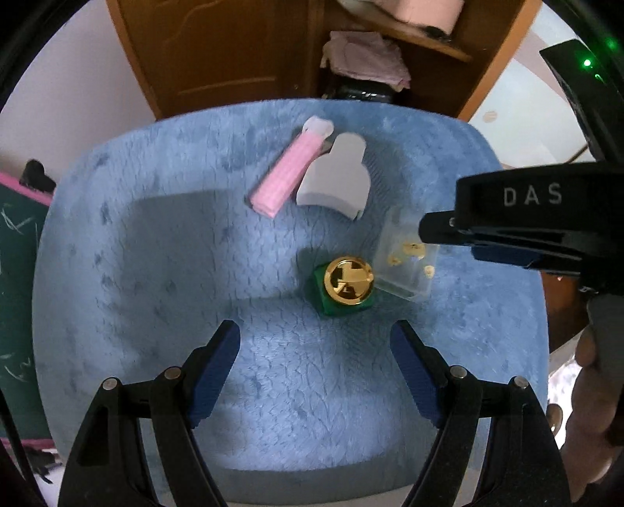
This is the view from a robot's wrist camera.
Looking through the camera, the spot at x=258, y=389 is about 150 mm away.
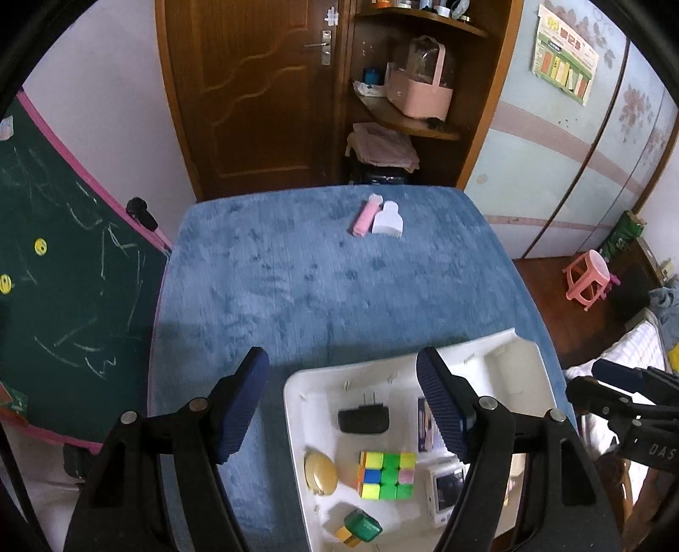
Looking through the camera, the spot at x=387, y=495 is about 191 mm away.
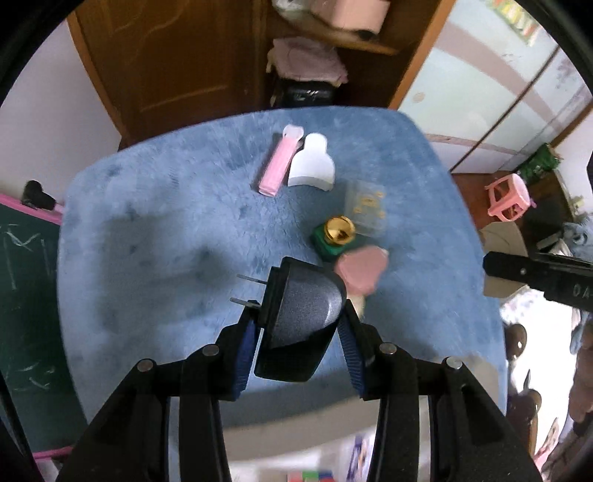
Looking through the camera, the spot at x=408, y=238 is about 264 mm away.
